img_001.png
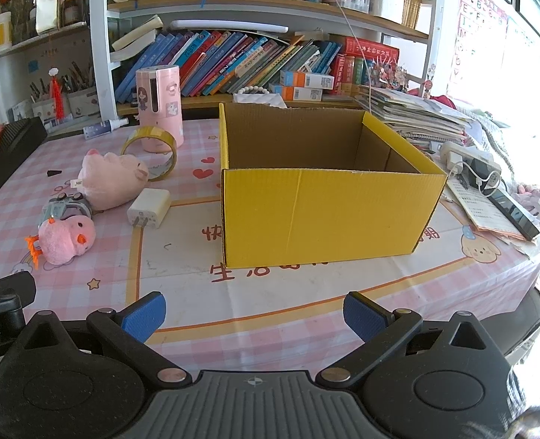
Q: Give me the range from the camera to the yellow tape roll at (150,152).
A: 19.6 in
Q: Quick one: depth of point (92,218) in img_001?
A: 13.1 in
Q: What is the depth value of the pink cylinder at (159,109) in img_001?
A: 17.5 in
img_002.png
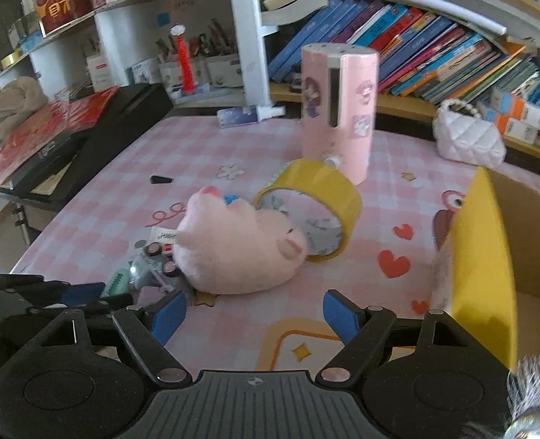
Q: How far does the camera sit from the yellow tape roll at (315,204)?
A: 8.2 in
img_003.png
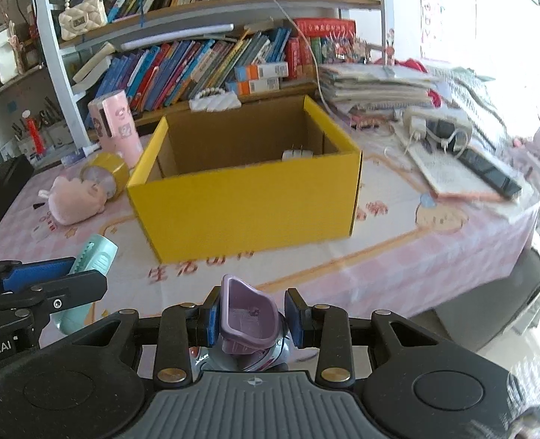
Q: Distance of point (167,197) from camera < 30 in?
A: Yep
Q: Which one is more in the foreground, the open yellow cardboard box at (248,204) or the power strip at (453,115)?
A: The open yellow cardboard box
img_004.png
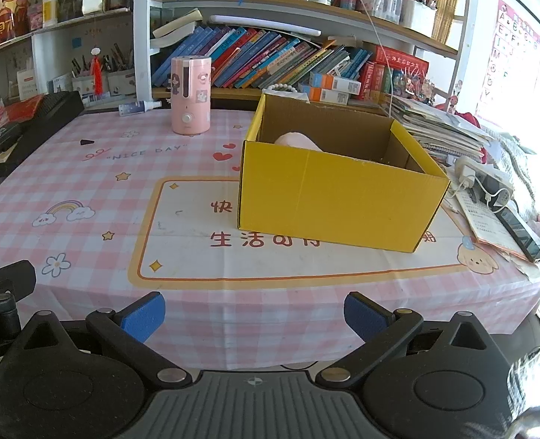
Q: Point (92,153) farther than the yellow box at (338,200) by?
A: 6.4 in
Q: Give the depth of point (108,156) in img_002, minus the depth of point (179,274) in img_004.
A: 6.1 in
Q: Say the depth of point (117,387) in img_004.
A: 1.8 in
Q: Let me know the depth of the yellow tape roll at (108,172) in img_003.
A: 16.0 in
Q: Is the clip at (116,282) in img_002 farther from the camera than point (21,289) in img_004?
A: Yep
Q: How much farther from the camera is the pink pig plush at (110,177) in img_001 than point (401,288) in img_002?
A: 3.5 in
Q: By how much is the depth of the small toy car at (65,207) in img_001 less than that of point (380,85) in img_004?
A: 20.8 in
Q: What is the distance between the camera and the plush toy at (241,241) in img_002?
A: 8.1 in
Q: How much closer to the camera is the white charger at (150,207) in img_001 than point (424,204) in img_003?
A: 2.4 in
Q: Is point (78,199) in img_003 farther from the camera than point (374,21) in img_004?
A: Nope
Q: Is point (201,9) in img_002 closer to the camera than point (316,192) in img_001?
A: Nope
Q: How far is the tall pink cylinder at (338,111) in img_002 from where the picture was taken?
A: 10.2 in
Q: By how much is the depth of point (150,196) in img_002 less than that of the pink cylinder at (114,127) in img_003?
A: 4.6 in
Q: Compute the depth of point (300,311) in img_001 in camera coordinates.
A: 10.1 in
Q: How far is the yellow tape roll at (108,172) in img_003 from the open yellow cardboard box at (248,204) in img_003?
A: 11.1 in
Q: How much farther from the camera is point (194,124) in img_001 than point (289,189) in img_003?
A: 13.8 in
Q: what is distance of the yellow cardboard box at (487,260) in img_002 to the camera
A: 4.7 in
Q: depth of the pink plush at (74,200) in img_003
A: 14.8 in
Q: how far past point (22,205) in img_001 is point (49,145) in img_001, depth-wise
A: 7.7 in
